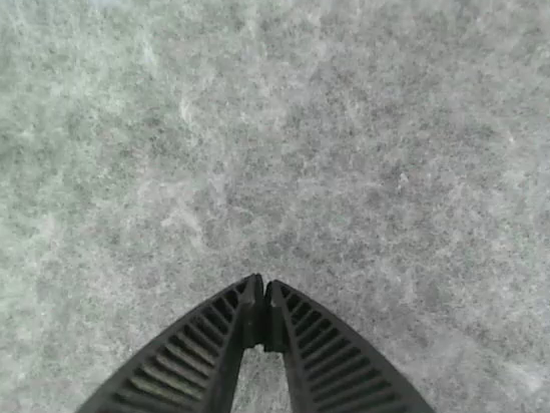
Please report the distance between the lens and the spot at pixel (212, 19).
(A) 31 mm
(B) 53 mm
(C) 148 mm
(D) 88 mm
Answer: C
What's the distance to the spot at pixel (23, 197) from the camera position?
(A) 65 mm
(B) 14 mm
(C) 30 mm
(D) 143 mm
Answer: D
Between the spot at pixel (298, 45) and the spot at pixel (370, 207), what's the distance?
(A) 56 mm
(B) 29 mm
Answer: A
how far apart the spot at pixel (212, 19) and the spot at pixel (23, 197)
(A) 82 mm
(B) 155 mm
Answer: A
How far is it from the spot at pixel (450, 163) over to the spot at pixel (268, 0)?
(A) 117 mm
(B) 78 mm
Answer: B
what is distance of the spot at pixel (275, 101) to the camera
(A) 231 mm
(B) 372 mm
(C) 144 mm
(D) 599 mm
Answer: C
